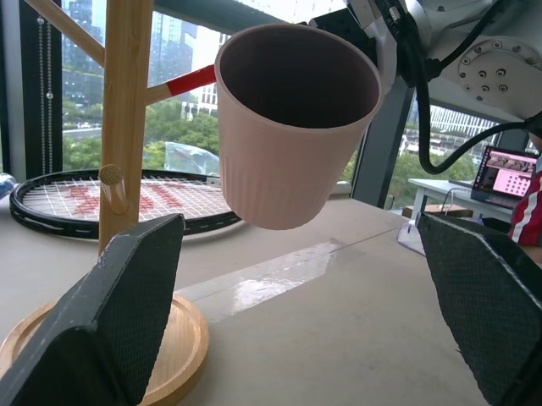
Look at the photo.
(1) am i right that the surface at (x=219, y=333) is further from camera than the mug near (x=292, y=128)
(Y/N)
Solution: Y
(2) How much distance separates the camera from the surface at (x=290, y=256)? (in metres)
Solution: 0.425 m
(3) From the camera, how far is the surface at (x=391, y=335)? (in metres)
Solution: 0.300 m
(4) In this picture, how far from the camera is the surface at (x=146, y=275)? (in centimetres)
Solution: 7.3 cm
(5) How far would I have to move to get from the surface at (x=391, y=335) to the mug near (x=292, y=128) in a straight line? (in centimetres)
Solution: 24.9 cm
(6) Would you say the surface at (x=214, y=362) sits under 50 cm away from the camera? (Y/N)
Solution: Y
